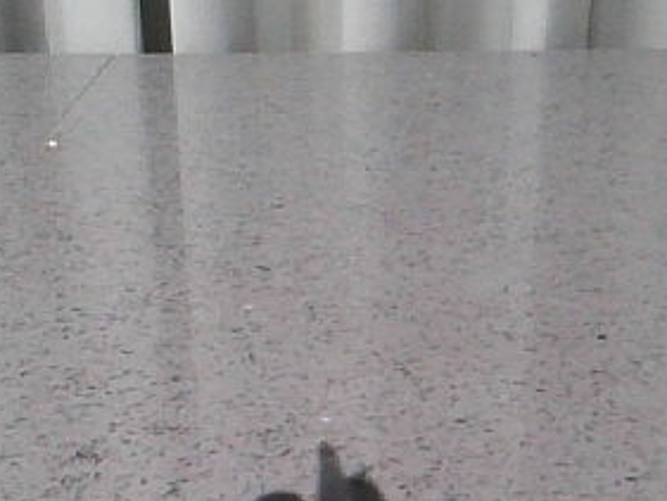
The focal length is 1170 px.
Q1. camera to pixel (278, 226) distance pls
(Unit: inches) Digits only.
A1. 18.6

Q2. the depth at pixel (103, 222)? (Unit: inches) Digits only.
A2. 18.9

Q3. What distance is pixel (528, 41) from the camera at? (Unit: inches) Digits only.
A3. 29.9

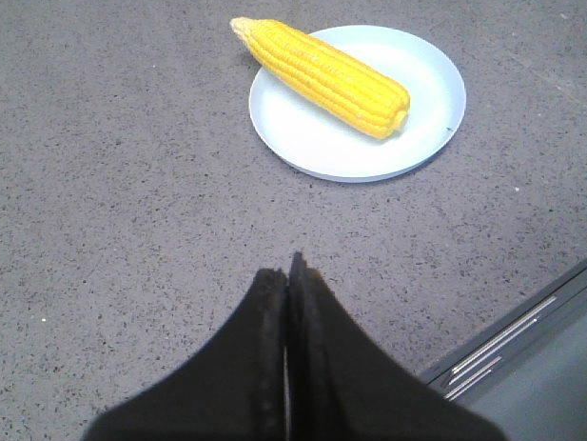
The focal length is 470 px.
Q4. camera to pixel (106, 141) distance pls
(Unit: inches) Digits only.
A4. 16.5

Q5. the depth at pixel (579, 221)? (Unit: inches) Digits only.
A5. 13.3

Q6. What distance is pixel (393, 405) from the camera at? (Unit: inches) Digits only.
A6. 2.6

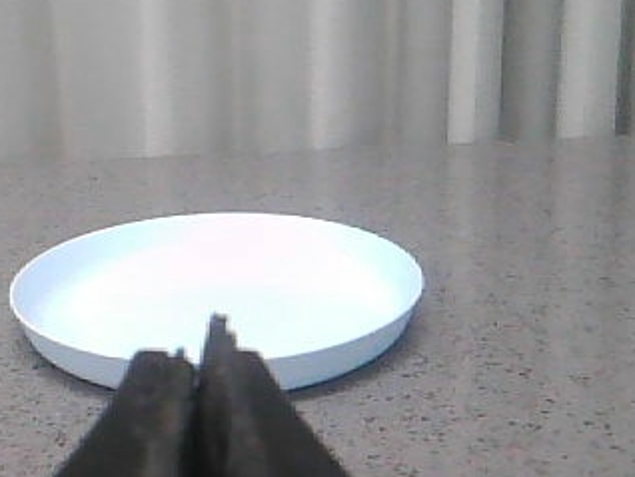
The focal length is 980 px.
Q7. camera to pixel (240, 472) distance pls
(Unit: inches) Digits only.
A7. 3.6

Q8. the depth at pixel (168, 118)? (Unit: inches) Digits only.
A8. 29.5

Q9. What distance is pixel (272, 48) from the camera at? (Unit: inches) Digits only.
A9. 29.7

